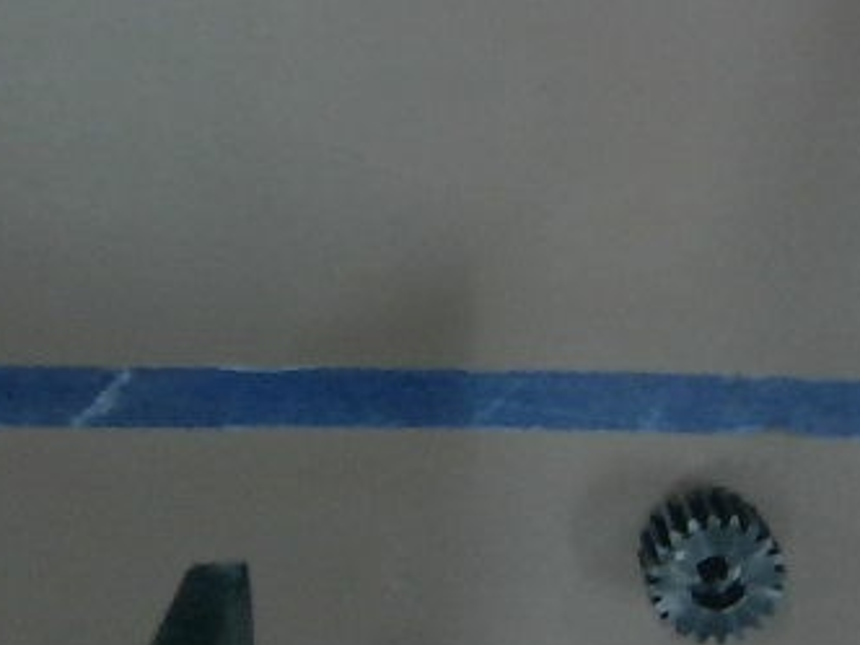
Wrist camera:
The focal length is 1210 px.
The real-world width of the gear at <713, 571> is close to 2.3 centimeters.
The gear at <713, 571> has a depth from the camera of 20.7 centimeters.
